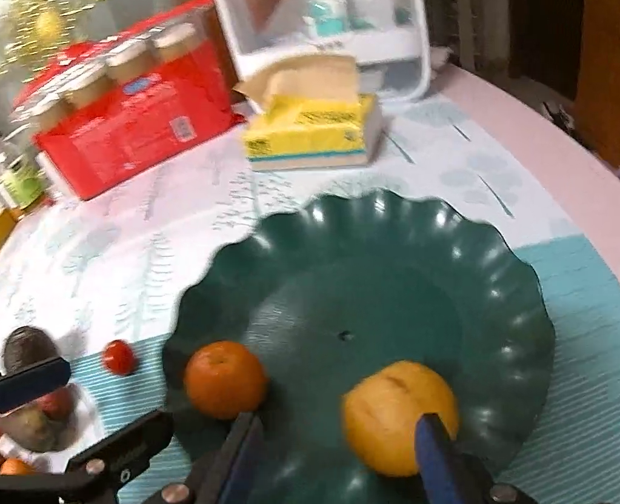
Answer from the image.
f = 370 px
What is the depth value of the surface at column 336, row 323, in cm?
23.0 cm.
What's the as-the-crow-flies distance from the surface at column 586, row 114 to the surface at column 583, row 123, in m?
0.072 m.
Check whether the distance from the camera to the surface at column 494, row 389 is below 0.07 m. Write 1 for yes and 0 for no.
0
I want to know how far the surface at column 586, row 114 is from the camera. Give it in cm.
148.4 cm.
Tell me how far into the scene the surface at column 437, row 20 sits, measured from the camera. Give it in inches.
98.6 in.
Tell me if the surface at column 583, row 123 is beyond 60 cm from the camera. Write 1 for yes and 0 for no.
1
